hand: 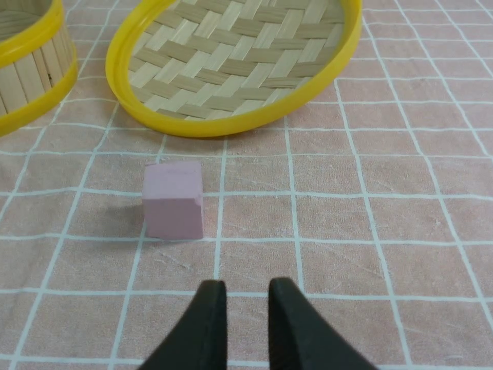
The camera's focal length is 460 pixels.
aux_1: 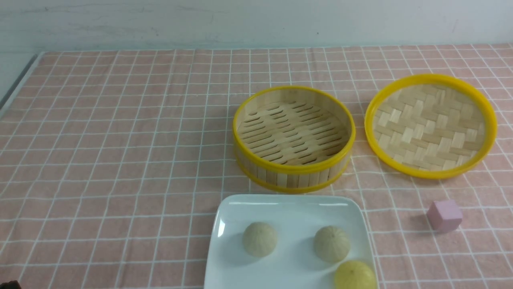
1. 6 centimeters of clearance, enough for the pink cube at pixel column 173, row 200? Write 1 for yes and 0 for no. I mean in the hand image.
1
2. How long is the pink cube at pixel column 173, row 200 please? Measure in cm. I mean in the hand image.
Looks like 4.9 centimeters.
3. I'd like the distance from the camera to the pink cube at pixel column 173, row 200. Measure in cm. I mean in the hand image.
Its depth is about 27.2 centimeters.
